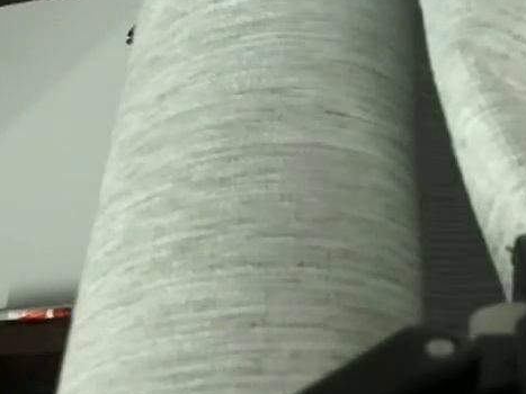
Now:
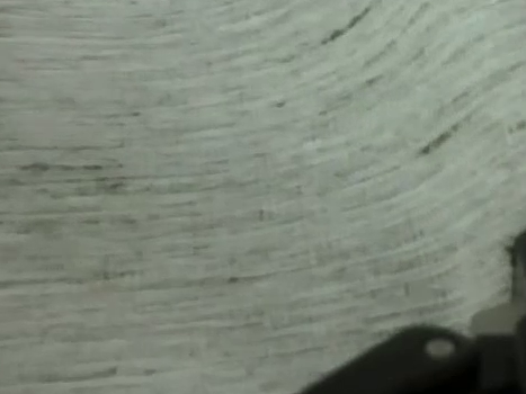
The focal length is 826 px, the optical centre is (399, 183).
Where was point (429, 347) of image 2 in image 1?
on the gripper
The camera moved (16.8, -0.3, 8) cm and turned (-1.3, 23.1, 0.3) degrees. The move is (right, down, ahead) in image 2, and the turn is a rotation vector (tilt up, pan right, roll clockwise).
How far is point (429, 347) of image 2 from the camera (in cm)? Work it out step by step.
Match in image 1: it moves with the camera, so can't triangulate
Depth by eye ≈ 11.9 cm
